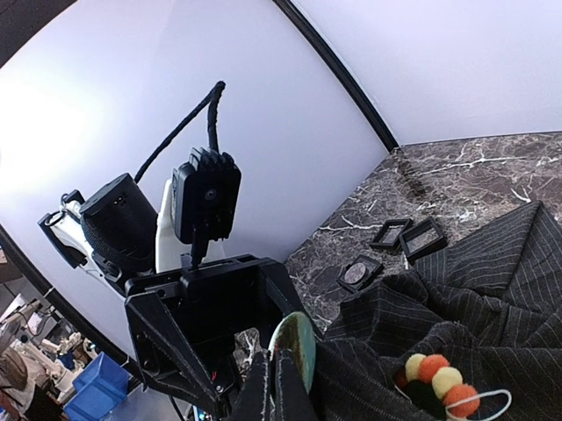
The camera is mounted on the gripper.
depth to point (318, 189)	804 mm
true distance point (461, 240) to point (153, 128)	682 mm
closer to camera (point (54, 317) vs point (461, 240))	point (461, 240)
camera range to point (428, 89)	614 mm
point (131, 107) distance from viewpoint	647 mm
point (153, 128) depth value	669 mm
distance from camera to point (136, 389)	683 mm
